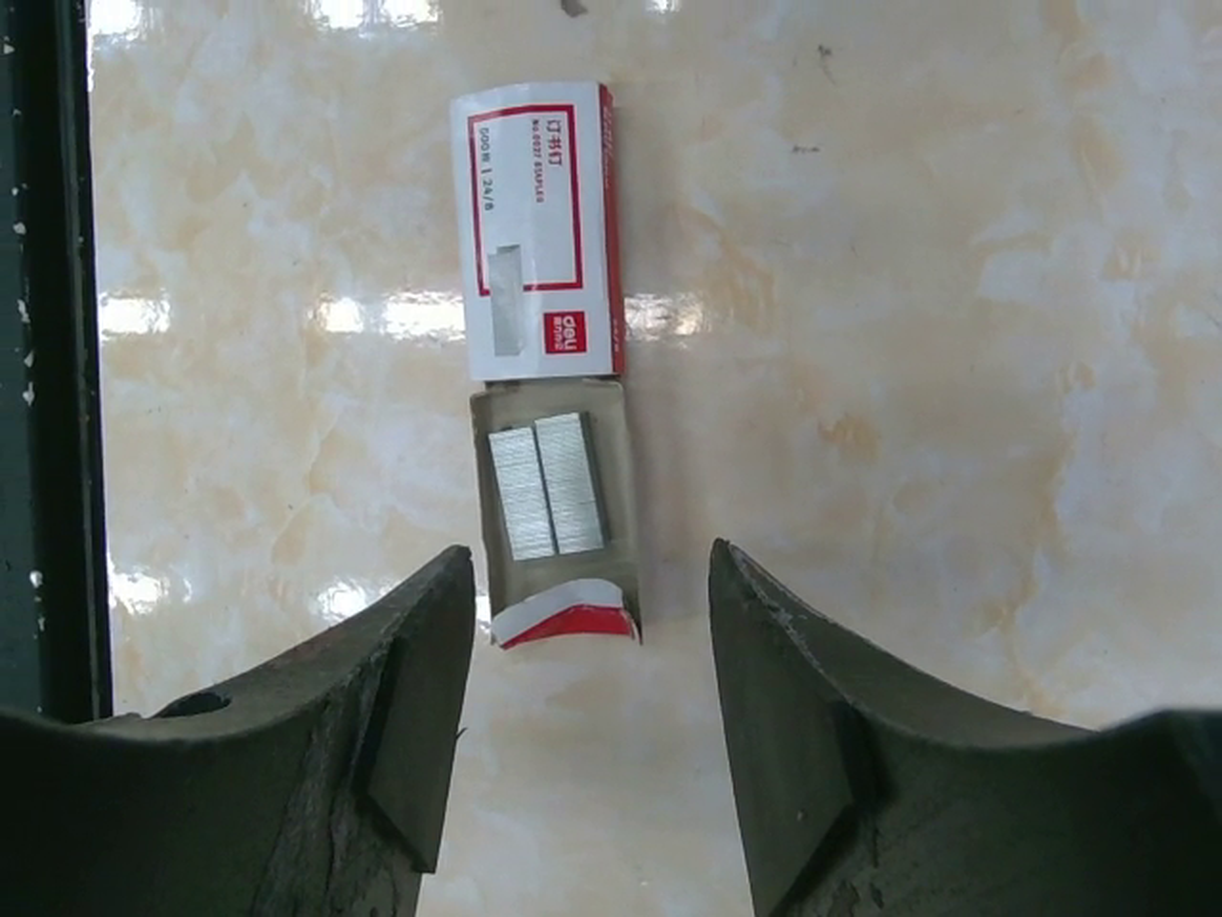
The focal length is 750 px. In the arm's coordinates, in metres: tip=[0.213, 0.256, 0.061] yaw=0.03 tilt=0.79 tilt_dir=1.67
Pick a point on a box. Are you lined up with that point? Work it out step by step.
Box: pixel (531, 144)
Going straight down, the gripper lands at: (606, 527)
Gap right in the picture ~ -0.017 m
Gap up in the picture ~ 0.093 m
Picture right, in the arm's axes = (cos(yaw), sin(yaw)) = (cos(0.03), sin(0.03)) = (1.000, 0.030)
Picture up, in the arm's axes = (-sin(yaw), cos(yaw)) = (-0.030, 1.000)
Move = gap right * picture right + gap up * picture up = -0.017 * (1.000, 0.030) + 0.093 * (-0.030, 1.000) = (-0.020, 0.092) m
Target = tip + move = (0.213, 0.256) + (-0.020, 0.092) = (0.193, 0.348) m
Distance to move = sqrt((-0.020)**2 + 0.092**2) = 0.094 m
Lined up (within 0.02 m)? 0.094 >= 0.02, so no
